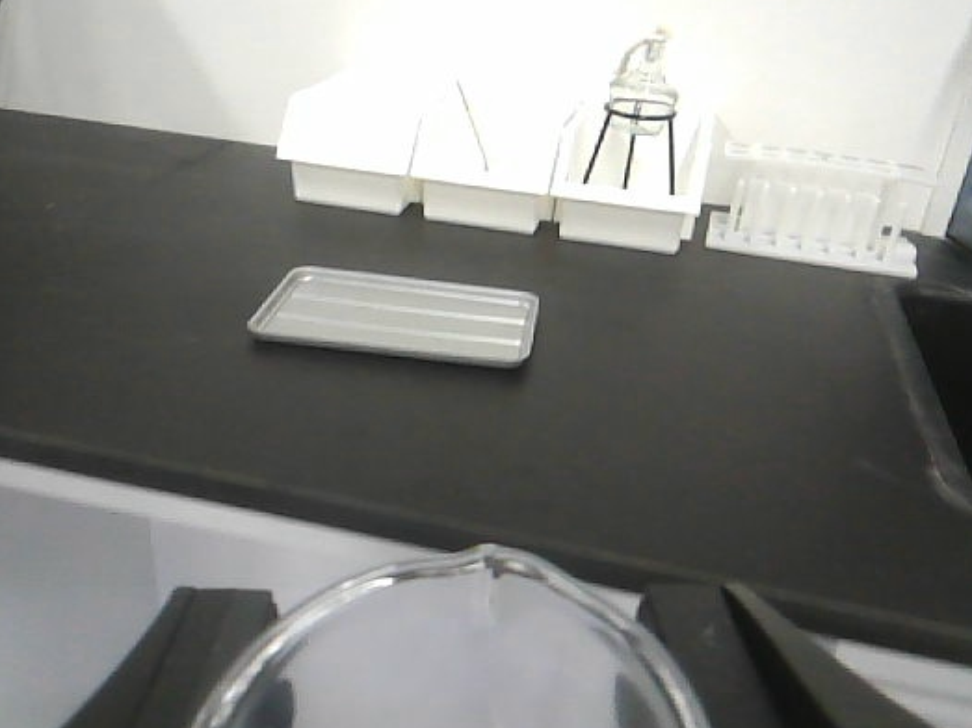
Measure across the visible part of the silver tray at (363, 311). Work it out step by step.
True size ≈ 23.7 cm
Endpoints: (265, 300), (531, 331)
Apparent size = √((531 − 265)² + (331 − 300)²) = 268 px
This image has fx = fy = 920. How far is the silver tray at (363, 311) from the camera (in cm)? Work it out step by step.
Depth = focal length × true size / apparent size = 920 × 23.7 / 268 = 81.4 cm
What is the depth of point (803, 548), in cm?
57.0
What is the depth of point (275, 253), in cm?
94.6
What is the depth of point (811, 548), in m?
0.571
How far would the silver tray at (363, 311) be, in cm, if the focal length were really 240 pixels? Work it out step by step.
Depth = focal length × true size / apparent size = 240 × 23.7 / 268 = 21.2 cm
